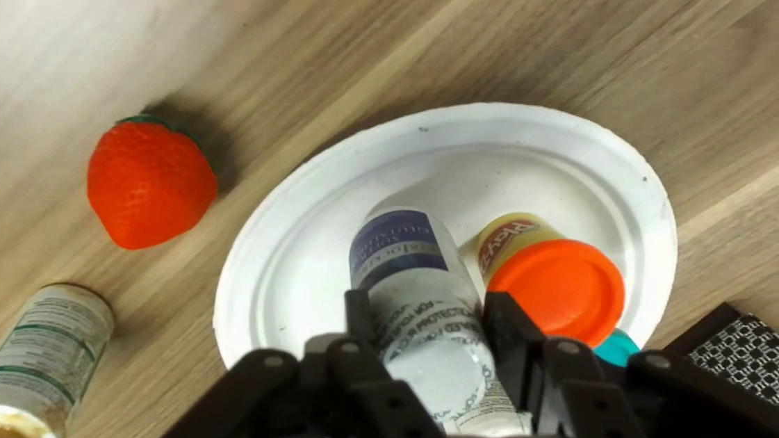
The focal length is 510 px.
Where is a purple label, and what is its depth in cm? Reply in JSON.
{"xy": [399, 242], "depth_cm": 18.7}
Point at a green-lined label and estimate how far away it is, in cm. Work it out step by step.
Pixel: (38, 354)
Opposite edges: (8, 334), (85, 389)
Size in pixels = √((85 - 8)² + (389 - 334)²) = 95 px
Physical size ≈ 3.9 cm
Distance = focal length × physical size / size in pixels = 510 × 3.9 / 95 = 20.9 cm
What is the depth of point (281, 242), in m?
0.219
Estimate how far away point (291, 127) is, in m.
0.209
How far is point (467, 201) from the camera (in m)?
0.227
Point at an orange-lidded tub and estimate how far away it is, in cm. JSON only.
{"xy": [556, 288], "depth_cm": 18.6}
